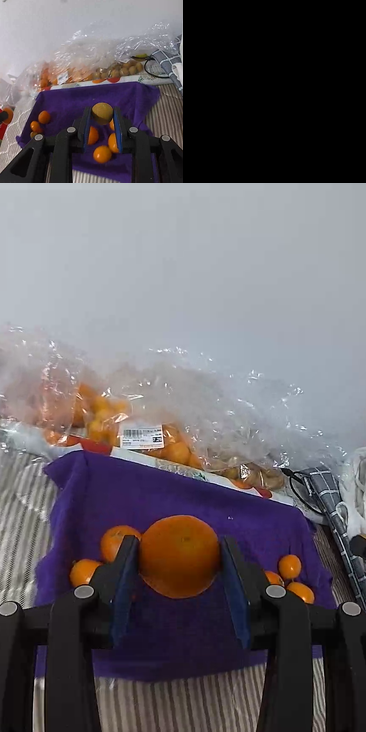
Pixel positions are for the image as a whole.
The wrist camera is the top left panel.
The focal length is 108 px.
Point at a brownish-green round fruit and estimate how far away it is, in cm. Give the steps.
Position in the image: (102, 113)
Endpoints: (100, 102), (105, 124)
Size in pixels = sqrt((105 - 100)^2 + (124 - 102)^2) = 23 px
True size ≈ 2.5 cm
Distance = focal length * true size / size in pixels = 108 * 2.5 / 23 = 11.7 cm
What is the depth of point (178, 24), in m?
0.275
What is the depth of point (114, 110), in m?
0.112
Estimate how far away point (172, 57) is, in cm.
22.7
